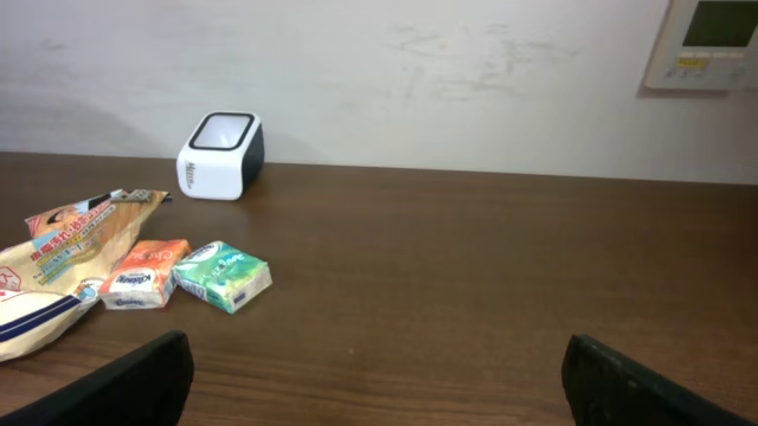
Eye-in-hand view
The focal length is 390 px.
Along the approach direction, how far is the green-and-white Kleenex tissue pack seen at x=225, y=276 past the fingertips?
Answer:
21.6 centimeters
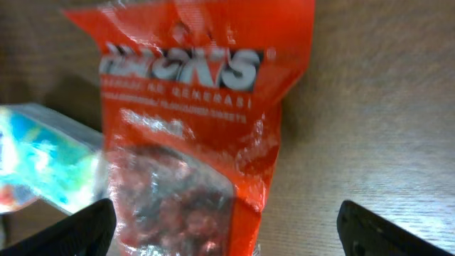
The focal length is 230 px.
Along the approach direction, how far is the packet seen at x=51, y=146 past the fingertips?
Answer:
4.8 centimeters
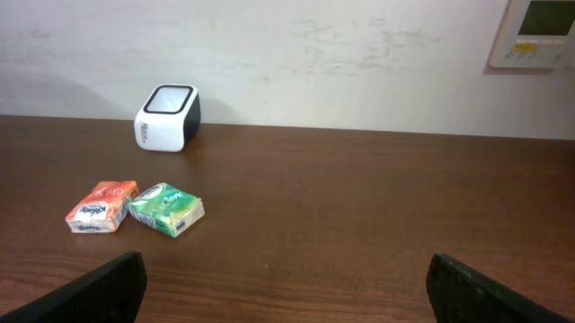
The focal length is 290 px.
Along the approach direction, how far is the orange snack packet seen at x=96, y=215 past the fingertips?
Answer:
20.2 centimeters
